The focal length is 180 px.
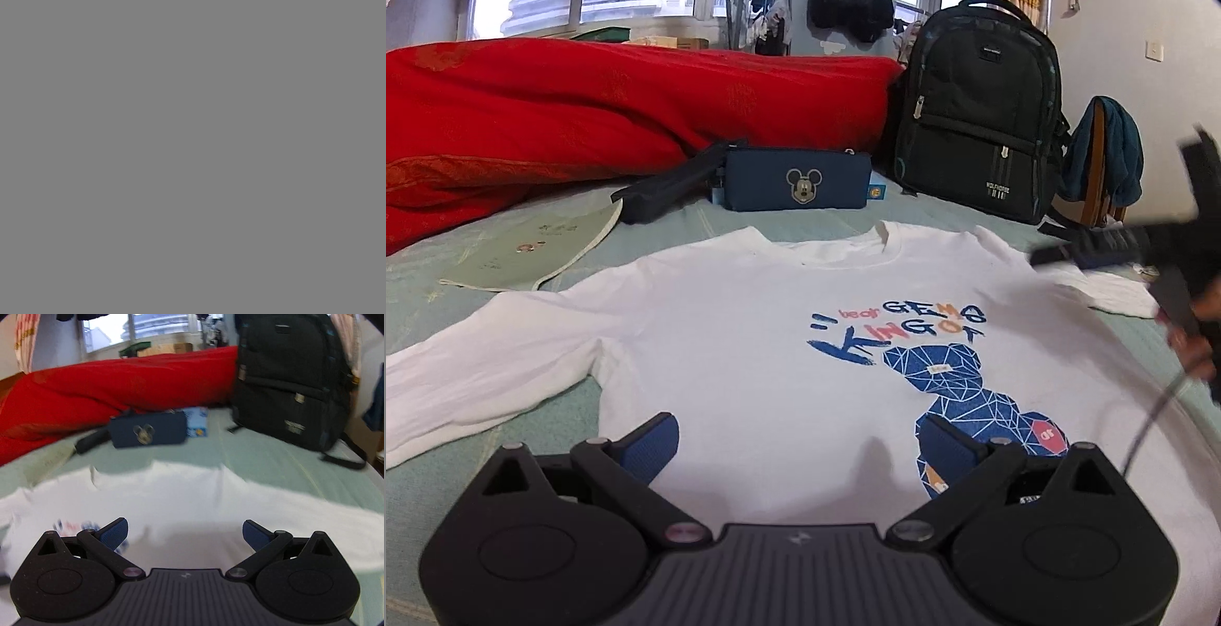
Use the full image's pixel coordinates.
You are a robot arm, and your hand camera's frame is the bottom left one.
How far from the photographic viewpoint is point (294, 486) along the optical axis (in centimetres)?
25.8

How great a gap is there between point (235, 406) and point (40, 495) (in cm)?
54.9

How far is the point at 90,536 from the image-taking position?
0.079 meters

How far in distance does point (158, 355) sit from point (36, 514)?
0.713 metres

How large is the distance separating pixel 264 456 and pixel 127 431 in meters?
0.321

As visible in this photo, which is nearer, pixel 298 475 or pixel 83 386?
pixel 298 475

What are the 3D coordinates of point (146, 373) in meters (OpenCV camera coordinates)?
(-0.123, -0.331, 0.485)

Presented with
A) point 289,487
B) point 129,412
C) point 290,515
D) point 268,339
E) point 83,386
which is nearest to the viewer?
point 290,515

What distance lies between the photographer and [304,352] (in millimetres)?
260

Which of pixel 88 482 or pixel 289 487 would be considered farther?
pixel 88 482

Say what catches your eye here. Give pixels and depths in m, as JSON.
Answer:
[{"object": "shirt", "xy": [192, 496], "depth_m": 0.247}]

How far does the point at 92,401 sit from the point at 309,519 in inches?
26.94

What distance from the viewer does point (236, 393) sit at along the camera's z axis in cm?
45.2

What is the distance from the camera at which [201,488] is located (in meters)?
0.257

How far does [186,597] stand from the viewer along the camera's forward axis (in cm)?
4.4

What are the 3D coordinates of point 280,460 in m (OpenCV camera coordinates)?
(0.190, -0.037, 0.323)

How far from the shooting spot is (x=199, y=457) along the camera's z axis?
0.350 m

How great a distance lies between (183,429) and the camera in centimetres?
39.8
